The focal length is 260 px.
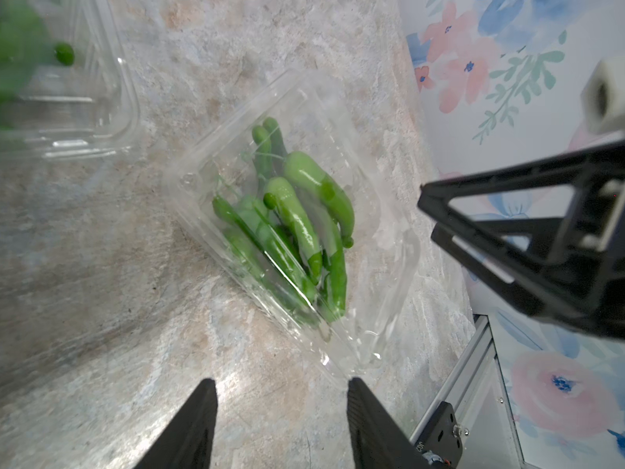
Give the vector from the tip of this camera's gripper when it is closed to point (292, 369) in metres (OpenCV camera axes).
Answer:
(-0.006, 0.050, 0.116)

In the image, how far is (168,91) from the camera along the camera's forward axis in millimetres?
165

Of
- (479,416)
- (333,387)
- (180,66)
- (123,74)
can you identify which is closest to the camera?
(123,74)

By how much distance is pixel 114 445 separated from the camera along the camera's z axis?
4.93 inches

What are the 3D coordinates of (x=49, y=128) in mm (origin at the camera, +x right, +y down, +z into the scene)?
(-136, -52, 121)

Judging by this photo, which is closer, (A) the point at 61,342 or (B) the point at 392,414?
(A) the point at 61,342

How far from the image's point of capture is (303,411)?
21.2 cm

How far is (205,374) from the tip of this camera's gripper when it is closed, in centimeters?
9.7

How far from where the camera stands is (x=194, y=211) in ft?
0.553

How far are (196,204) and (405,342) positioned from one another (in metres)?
0.281

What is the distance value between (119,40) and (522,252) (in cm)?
24.3

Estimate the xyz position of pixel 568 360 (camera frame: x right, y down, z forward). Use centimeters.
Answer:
(38.9, 18.2, 44.8)

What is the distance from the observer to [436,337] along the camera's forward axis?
381 millimetres

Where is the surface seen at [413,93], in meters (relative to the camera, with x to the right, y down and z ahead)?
(0.152, -0.202, 0.426)

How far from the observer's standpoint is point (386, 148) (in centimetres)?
35.1

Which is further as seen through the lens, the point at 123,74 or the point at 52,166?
the point at 123,74

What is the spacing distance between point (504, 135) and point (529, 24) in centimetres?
13.0

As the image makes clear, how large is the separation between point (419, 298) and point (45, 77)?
0.398 meters

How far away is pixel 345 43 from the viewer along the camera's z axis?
1.051 feet

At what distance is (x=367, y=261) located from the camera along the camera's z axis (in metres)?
0.289

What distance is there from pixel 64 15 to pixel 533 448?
2.649 ft

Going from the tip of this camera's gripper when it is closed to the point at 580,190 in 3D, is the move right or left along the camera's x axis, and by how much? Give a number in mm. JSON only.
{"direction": "right", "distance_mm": 123}

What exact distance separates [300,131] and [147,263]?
6.62 inches

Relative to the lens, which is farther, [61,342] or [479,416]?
[479,416]

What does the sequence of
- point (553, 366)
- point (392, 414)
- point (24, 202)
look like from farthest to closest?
point (553, 366) → point (392, 414) → point (24, 202)

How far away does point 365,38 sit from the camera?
1.154 ft

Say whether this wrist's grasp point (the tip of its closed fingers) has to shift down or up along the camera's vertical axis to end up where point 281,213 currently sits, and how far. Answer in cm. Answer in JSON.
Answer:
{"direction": "up", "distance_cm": 6.5}
